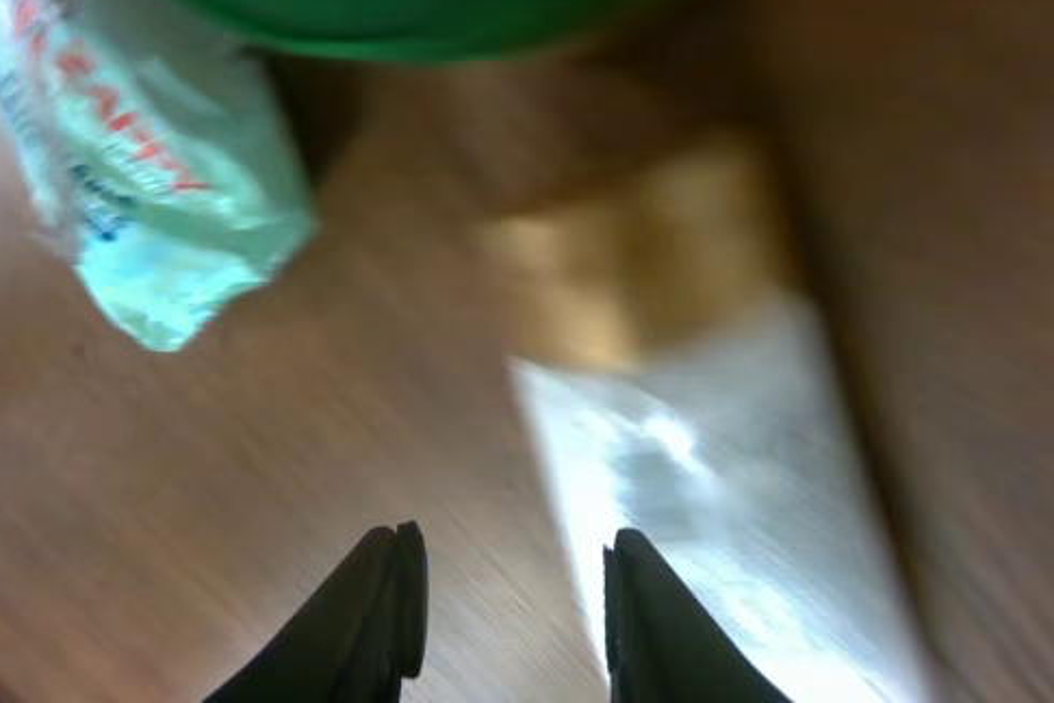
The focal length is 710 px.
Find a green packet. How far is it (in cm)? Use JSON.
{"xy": [133, 103], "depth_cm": 12.7}
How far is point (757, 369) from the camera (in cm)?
15.0
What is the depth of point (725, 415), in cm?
15.6
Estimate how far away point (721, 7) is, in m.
0.13
